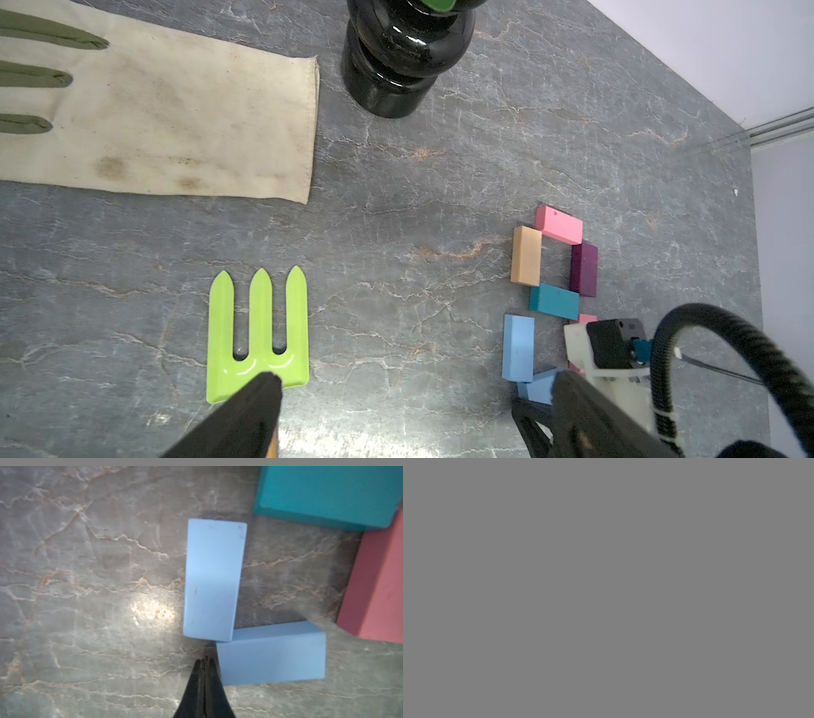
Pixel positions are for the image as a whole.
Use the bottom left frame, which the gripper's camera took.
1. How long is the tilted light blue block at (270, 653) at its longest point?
6.0 centimeters
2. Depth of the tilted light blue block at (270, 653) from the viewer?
8.1 centimeters
